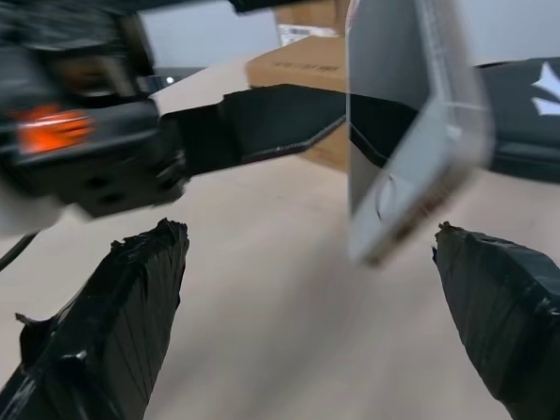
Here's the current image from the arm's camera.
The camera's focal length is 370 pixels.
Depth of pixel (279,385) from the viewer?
Somewhere near 18.5 cm.
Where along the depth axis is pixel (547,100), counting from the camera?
Somewhere near 28.6 cm.
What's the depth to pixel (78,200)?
It's roughly 9.0 cm from the lens.
